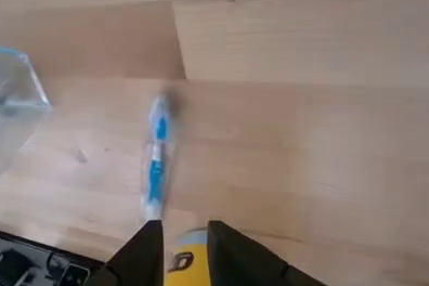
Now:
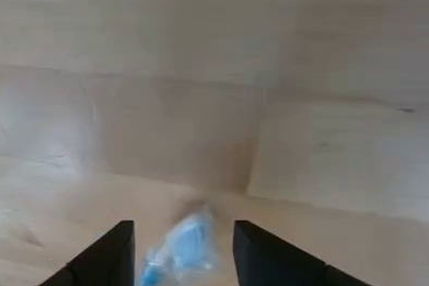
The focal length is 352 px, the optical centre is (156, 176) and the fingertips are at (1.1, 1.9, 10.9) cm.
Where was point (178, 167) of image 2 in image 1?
[144, 65]
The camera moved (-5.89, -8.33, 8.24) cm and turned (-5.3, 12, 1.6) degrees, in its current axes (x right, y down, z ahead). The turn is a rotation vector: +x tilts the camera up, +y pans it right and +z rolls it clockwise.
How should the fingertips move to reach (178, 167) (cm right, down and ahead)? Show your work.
Same point in image 1: (144, 65)
Lens distortion: small
Corrected for the turn = (144, 65) rotated by (5.3, -12, -1.6) degrees = (63, 25)
Parallax in y = 25 − 167 = -142 px
Pixels from centre = 25 − 176 = -151 px
Depth = (focal length × move down − pixels from centre × move ahead) / parallax = (352 × (-8.33) − (-151) × 8.24) / (-142) = (-2932.16 − (-1244.24)) / (-142) = -1687.92 / (-142) = 11.9 cm
Right of the camera = (x − centre x) × depth / focal length = (178 − 156) × 11.9 / 352 = 0.7 cm
Down from the camera = (y − centre y) × depth / focal length = (167 − 176) × 11.9 / 352 = -0.3 cm
From the fingertips = (right, down, depth) − fingertips = (0.7, -0.3, 11.9) − (1.1, 1.9, 10.9) = (-0.4, -2.2, 1.0) cm
Would the fingertips close on that exact spot? no
